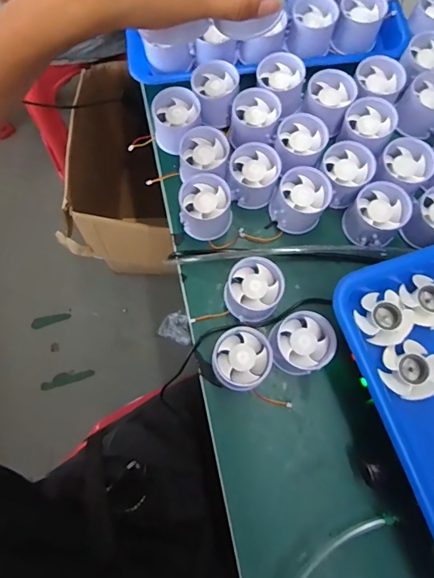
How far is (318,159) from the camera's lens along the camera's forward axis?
42.9cm

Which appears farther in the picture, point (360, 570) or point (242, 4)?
point (360, 570)

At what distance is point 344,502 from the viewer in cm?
39.6

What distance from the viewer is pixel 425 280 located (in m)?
0.358

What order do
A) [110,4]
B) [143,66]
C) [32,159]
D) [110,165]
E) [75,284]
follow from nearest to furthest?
[110,4]
[143,66]
[110,165]
[75,284]
[32,159]

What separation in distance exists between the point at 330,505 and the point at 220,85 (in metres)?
0.438

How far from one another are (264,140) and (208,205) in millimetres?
100

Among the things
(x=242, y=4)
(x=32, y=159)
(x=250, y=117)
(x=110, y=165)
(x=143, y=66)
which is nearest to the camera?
(x=242, y=4)

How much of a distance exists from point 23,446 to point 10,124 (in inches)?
38.02

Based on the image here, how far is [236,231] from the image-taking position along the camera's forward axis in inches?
18.00

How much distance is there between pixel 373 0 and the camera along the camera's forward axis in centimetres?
46.8

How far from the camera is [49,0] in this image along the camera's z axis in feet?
0.759

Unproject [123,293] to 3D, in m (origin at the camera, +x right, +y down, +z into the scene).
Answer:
(-0.266, 0.010, 1.183)

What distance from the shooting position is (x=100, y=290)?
1.186 m

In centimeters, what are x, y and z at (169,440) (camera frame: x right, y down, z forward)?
(-6.0, 19.1, 54.9)

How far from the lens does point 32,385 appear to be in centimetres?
112.8

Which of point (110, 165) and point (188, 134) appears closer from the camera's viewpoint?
point (188, 134)

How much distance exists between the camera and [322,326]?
394mm

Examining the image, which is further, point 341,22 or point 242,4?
point 341,22

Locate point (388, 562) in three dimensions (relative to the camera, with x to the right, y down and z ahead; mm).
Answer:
(146, 232, 383)

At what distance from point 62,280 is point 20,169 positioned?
17.70 inches

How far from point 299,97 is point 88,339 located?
90.9 centimetres

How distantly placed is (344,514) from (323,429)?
71 millimetres
